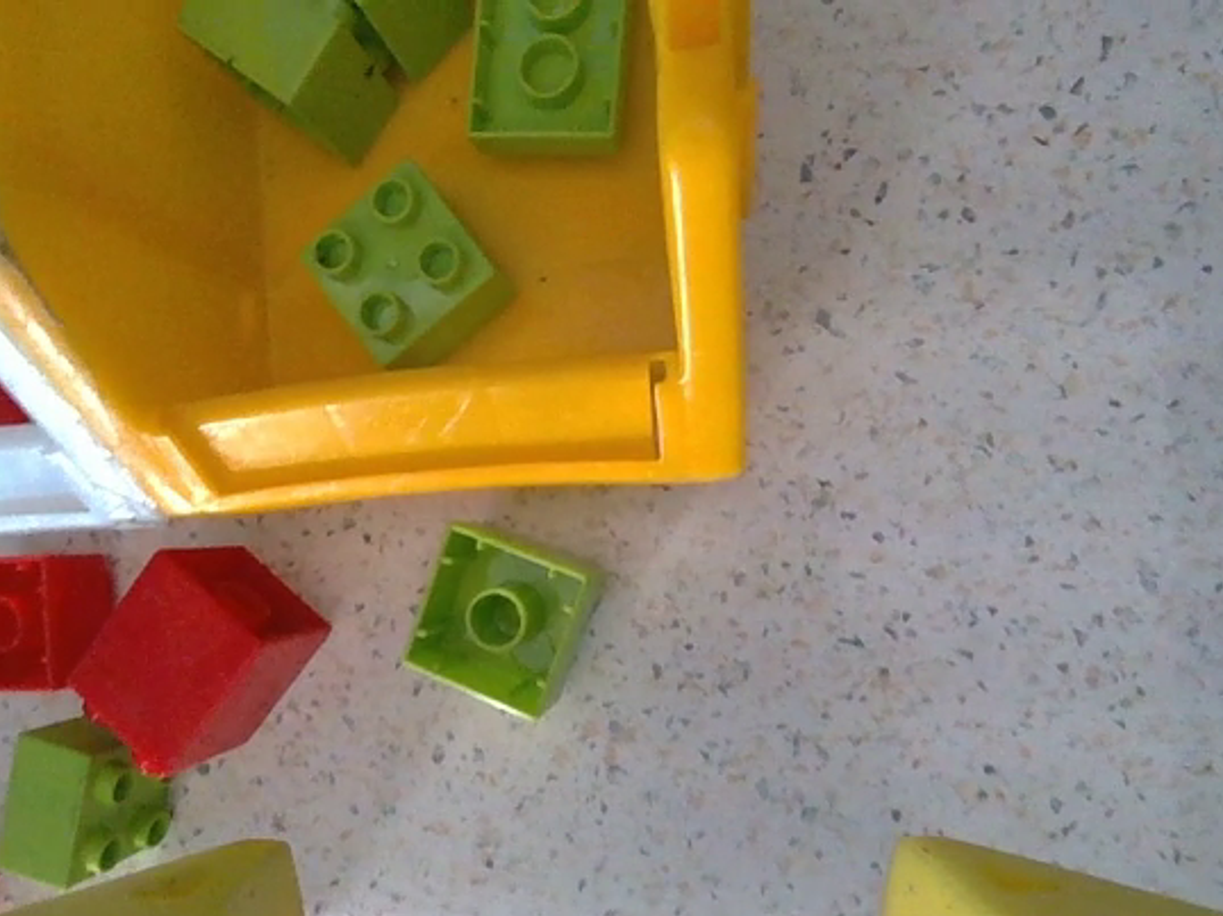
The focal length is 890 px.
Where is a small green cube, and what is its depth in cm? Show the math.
Pixel: (80, 801)
Edge pixels: (7, 789), (169, 822)
Size in pixels = √((169 − 7)² + (822 − 789)²) = 165 px
Real size ≈ 3.7 cm
Depth = focal length × real size / size in pixels = 890 × 3.7 / 165 = 20.0 cm
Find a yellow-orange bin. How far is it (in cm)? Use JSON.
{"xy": [710, 228], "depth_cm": 12.4}
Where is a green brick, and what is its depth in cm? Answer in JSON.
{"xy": [501, 621], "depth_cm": 18.7}
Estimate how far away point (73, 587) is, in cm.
21.0
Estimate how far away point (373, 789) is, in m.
0.212
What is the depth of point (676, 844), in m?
0.197
